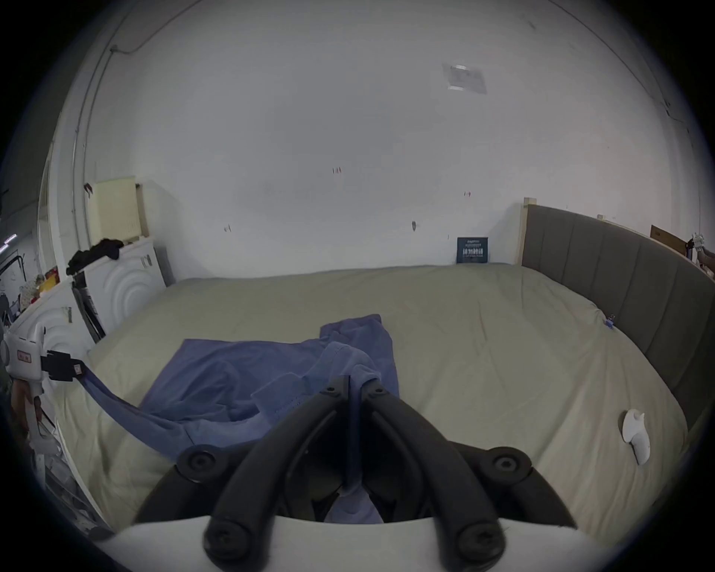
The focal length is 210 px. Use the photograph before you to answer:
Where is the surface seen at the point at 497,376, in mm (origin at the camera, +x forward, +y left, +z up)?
(329, -270, -173)

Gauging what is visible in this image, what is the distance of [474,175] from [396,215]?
433 mm

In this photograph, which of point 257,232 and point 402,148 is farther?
point 257,232

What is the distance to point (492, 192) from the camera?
829 millimetres

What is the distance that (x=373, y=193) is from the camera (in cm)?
89.2

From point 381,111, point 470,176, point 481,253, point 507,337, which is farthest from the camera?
point 481,253

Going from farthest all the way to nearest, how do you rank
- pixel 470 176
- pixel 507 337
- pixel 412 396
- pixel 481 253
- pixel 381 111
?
pixel 481 253 → pixel 470 176 → pixel 381 111 → pixel 507 337 → pixel 412 396

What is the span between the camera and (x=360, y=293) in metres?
0.717

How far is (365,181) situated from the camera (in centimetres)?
87.3

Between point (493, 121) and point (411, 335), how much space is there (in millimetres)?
1083

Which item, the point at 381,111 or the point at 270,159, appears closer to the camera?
the point at 381,111

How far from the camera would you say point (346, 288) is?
2.520 ft

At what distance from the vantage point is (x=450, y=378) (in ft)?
1.150

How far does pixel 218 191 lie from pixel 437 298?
118.1 centimetres

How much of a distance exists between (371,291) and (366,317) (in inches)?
7.15

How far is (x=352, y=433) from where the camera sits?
84 millimetres

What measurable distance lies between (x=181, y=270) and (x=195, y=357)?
1121 millimetres

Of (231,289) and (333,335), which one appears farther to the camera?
(231,289)

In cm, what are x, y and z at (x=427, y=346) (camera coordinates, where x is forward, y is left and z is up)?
(44.1, -15.4, -13.1)

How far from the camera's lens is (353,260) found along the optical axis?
3.342 feet

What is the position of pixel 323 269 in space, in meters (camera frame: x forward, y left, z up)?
(1.046, 0.174, 0.086)

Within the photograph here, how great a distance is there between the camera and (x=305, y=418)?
69 mm

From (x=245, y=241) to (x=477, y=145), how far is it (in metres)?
1.269
